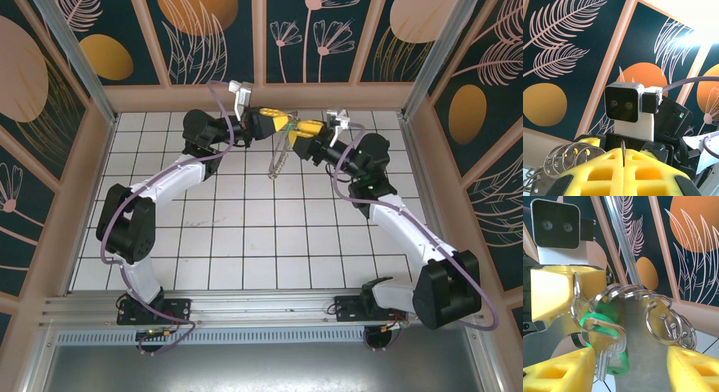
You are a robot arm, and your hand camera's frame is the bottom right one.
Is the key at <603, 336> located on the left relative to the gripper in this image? yes
